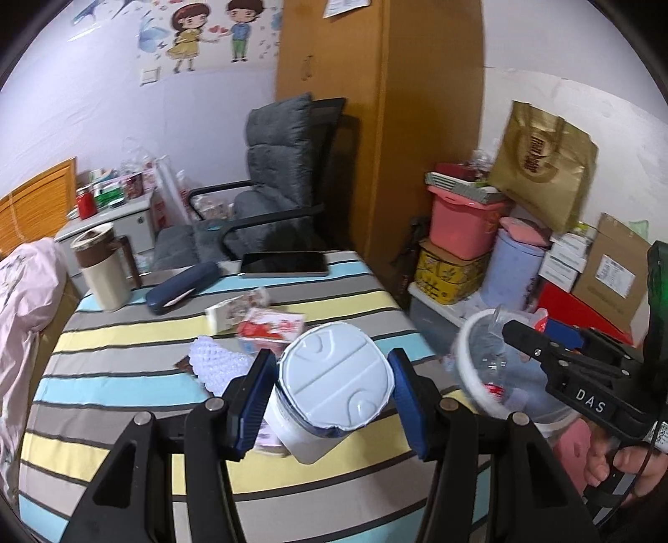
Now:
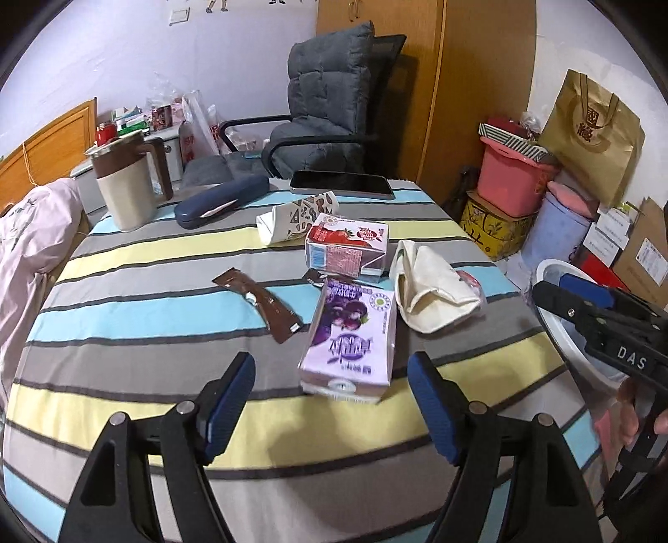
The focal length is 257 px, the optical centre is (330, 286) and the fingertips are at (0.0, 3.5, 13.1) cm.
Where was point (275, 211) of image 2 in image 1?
[215, 311]
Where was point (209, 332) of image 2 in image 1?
[174, 404]
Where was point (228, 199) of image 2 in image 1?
[187, 288]
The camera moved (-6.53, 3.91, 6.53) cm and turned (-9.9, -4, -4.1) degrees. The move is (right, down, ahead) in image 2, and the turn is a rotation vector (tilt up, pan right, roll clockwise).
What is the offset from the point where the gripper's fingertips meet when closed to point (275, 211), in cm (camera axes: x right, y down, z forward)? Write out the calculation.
In image 1: (215, 311)
Lens distortion: too large to triangulate
Estimated depth ~ 21.9 cm
Right of the camera ~ -4.9 cm
Down from the camera ~ -6.8 cm
Offset = (right, down, depth) - fingertips = (-4.9, -6.8, 21.9) - (0.0, 3.5, 13.1) = (-4.9, -10.3, 8.8) cm
Between the fingers? no
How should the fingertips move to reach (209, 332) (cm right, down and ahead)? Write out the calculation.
In image 1: (174, 404)
Lens distortion: too large to triangulate
Estimated depth ~ 18.1 cm
Right of the camera ~ -9.3 cm
Down from the camera ~ 3.5 cm
Offset = (right, down, depth) - fingertips = (-9.3, 3.5, 18.1) - (0.0, 3.5, 13.1) = (-9.3, 0.0, 5.0) cm
Between the fingers? no
